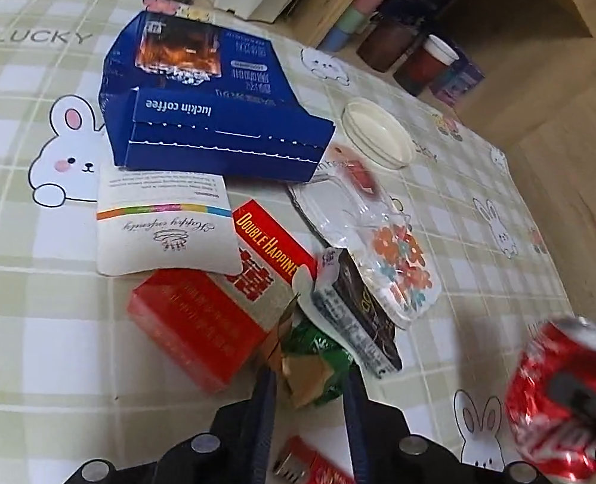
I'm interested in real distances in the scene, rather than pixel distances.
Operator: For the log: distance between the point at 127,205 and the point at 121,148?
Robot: approx. 29 millimeters
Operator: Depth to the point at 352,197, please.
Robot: approx. 278 millimeters
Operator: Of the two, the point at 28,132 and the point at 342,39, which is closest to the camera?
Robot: the point at 28,132
